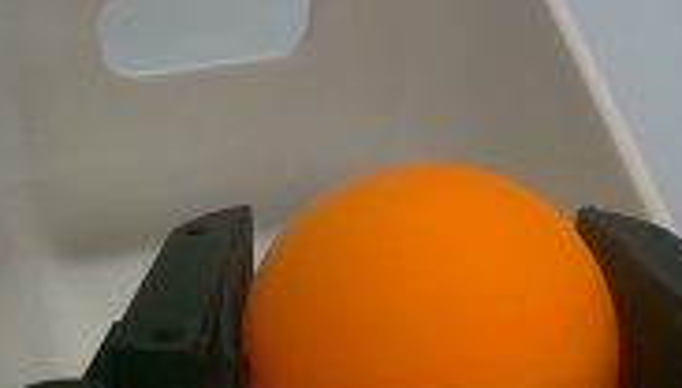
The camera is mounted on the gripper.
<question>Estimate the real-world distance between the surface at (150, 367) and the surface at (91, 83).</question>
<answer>9.7 centimetres</answer>
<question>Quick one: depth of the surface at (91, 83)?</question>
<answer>15.9 centimetres</answer>
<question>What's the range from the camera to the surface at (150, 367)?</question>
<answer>7.4 centimetres</answer>
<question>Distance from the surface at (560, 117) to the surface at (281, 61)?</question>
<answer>6.4 centimetres</answer>
